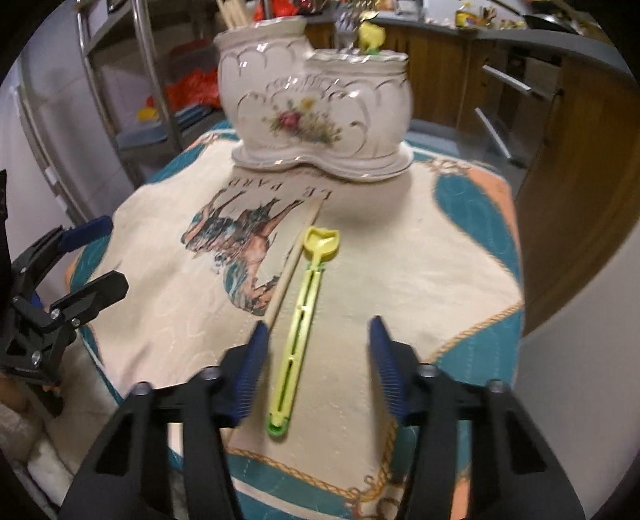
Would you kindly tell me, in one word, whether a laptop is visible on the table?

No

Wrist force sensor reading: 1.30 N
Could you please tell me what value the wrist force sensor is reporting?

1.30 N

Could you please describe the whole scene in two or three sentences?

A gripper with black arms and blue tips reaches over a table covered by a cream, teal and orange patterned cloth. A yellow-green plastic utensil and a wooden stick lie on the cloth, with a white floral ceramic holder behind them. In the background are a metal shelf rack on the left and wooden kitchen cabinets with a dark countertop on the right.

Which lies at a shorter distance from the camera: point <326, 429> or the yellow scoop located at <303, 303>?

point <326, 429>

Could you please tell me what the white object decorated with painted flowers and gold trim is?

A ceramic utensil holder

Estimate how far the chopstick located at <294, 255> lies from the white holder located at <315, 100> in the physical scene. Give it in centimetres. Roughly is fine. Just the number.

12

